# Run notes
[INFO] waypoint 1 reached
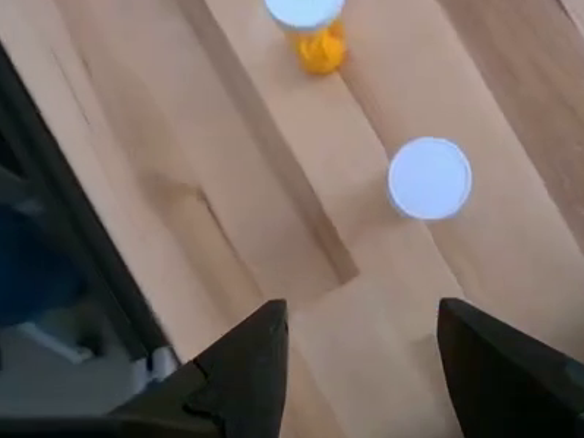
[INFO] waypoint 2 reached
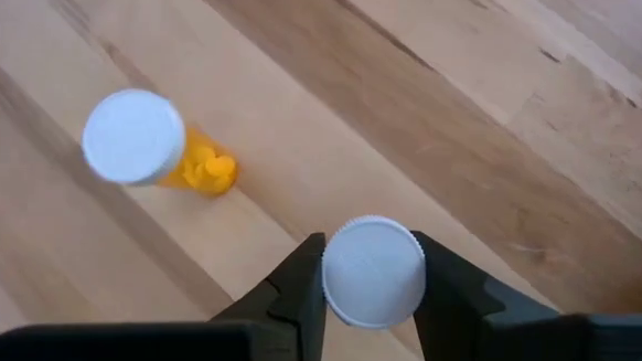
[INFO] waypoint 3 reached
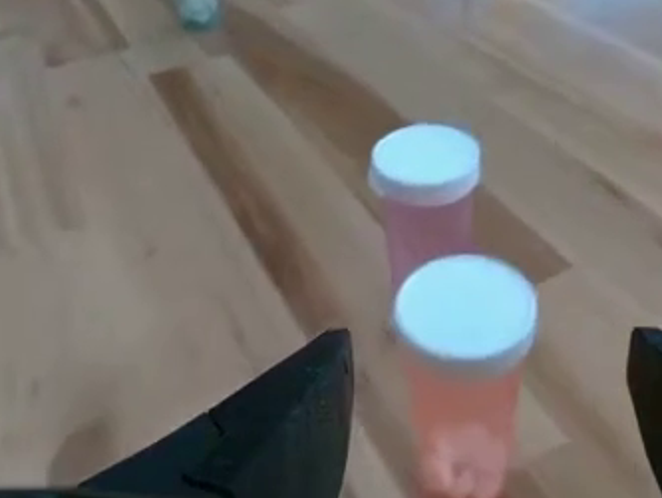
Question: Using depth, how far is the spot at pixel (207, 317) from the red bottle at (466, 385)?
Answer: roughly 11.7 centimeters

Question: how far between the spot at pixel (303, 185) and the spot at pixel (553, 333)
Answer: roughly 11.8 centimeters

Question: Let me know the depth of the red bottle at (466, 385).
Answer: roughly 11.4 centimeters

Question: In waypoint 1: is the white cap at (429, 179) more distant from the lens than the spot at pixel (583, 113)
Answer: no

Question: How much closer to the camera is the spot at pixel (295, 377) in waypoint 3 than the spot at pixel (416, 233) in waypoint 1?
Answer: 12.0 centimeters

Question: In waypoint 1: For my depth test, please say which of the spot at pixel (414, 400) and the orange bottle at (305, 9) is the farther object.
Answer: the spot at pixel (414, 400)

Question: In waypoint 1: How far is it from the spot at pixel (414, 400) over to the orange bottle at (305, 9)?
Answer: roughly 16.7 centimeters

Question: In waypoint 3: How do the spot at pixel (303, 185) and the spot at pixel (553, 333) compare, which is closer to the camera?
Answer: the spot at pixel (553, 333)

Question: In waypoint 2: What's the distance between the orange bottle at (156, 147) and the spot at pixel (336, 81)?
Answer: roughly 8.8 centimeters

